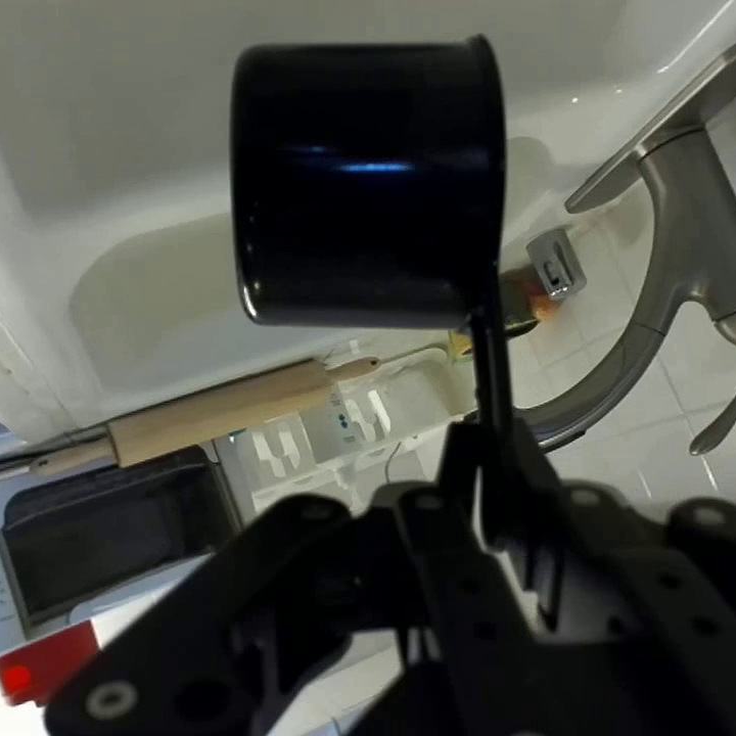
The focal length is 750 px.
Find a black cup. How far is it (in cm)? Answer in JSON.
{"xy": [366, 121], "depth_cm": 14.3}
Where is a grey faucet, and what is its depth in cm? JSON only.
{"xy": [706, 269], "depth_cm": 56.6}
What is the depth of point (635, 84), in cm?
52.9
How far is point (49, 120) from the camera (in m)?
0.409
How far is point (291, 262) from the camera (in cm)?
15.1
